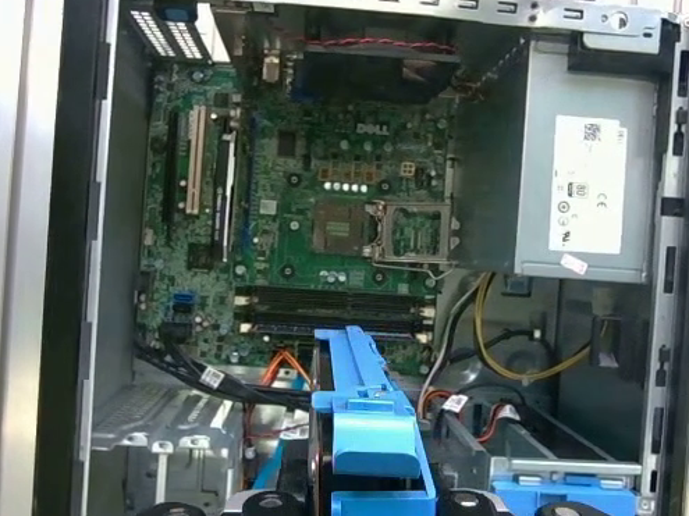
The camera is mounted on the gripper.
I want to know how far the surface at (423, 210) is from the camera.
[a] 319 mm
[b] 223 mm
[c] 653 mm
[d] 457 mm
d
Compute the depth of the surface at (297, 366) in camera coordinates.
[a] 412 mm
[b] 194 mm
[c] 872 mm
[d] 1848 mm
a
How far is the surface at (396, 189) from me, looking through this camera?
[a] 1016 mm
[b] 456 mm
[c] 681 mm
b
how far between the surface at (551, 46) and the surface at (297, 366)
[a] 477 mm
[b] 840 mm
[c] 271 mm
c
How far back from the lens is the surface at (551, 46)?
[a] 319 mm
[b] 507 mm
a
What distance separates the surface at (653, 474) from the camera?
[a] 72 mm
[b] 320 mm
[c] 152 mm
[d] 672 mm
b
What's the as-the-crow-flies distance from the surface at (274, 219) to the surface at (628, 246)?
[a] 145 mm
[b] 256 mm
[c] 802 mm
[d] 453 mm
b
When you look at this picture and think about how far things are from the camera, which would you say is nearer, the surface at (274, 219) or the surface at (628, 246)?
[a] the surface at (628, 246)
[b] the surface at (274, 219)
a
